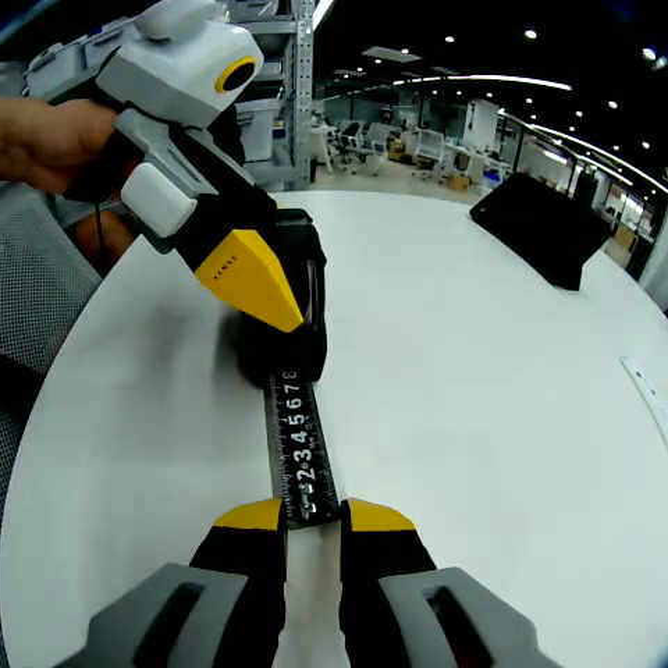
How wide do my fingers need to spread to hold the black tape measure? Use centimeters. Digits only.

2.3

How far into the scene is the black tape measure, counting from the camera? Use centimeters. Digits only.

12.2

